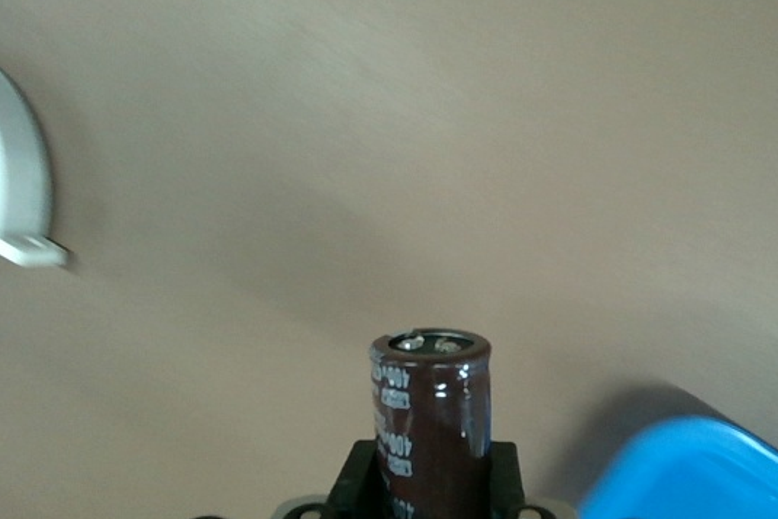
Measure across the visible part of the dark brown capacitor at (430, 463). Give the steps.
Actual size ≈ 2.8 cm
Edges: (378, 463), (489, 463)
Apparent size = 489 − 378 = 111 px
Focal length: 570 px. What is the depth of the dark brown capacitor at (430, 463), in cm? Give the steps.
Depth = focal length × actual size / apparent size = 570 × 2.8 / 111 = 14.4 cm
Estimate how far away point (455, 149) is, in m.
0.271
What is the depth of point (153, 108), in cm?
28.8
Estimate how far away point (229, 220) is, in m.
0.290
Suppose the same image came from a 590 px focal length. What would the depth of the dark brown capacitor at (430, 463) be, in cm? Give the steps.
Depth = focal length × actual size / apparent size = 590 × 2.8 / 111 = 14.9 cm
